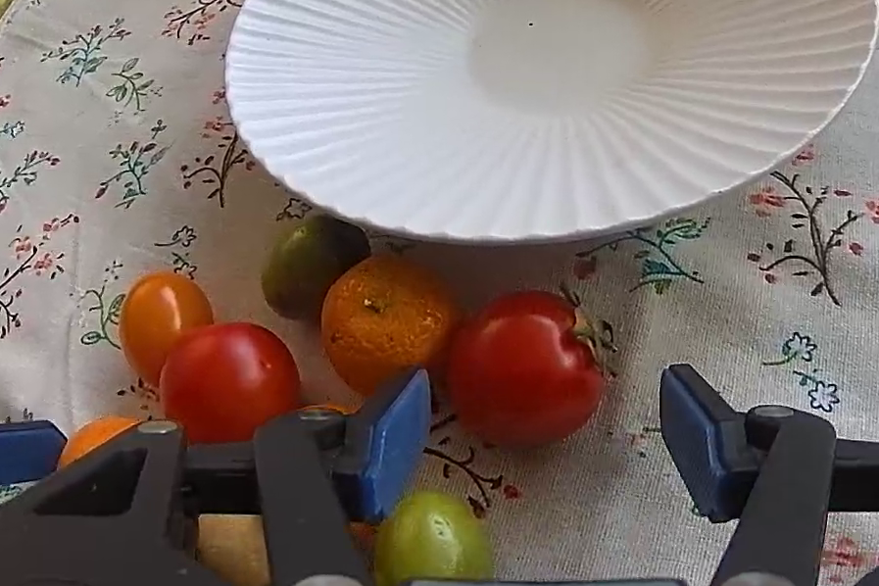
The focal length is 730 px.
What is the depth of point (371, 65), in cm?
24.7
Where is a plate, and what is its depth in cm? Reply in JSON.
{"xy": [555, 33], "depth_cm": 26.2}
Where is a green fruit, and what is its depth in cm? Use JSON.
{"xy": [310, 255], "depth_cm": 19.7}
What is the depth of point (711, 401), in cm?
10.8
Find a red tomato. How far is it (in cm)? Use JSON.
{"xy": [522, 361], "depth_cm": 16.3}
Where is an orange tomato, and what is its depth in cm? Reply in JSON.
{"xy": [163, 304], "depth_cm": 19.5}
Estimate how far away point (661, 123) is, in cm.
21.0
